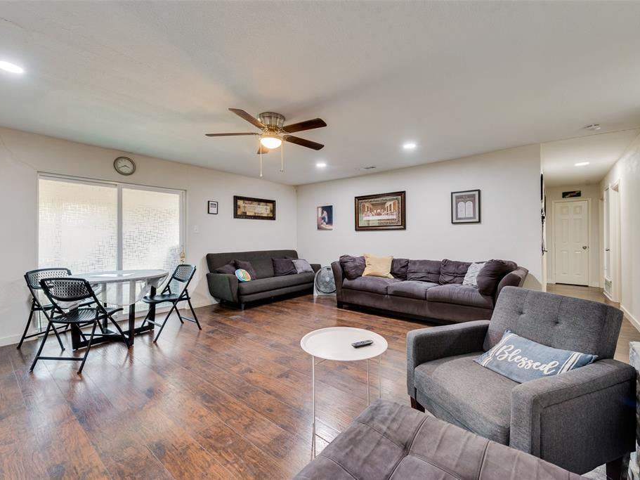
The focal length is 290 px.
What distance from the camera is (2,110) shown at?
2.82 m

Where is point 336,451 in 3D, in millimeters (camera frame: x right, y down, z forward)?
(56, 723, 977)

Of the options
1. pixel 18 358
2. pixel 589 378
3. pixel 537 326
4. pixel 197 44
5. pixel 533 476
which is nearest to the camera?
pixel 533 476

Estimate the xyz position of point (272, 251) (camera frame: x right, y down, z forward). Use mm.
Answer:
(-1017, 244, 6226)

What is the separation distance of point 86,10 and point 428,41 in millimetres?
1981

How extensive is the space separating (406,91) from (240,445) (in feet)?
9.24

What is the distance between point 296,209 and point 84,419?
17.9ft

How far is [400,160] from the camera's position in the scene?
4653 millimetres

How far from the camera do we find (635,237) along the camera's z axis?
3570 mm

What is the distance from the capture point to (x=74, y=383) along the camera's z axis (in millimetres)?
2349

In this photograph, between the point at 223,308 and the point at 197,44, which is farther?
the point at 223,308

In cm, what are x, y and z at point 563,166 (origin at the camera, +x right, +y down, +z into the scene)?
(428, -129, 494)

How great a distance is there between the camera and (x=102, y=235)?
4034 mm

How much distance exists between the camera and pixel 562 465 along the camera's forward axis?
3.64 feet

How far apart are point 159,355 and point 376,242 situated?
3.95 metres

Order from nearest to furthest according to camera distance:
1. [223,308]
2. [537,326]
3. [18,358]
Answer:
[537,326] → [18,358] → [223,308]

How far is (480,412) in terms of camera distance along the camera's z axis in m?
1.24

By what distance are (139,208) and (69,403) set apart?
302 centimetres

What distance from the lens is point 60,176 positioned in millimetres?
3685

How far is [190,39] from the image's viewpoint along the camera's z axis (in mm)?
1806

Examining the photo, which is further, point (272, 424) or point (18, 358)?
point (18, 358)

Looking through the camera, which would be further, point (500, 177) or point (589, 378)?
point (500, 177)

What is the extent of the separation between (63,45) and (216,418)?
2.61m
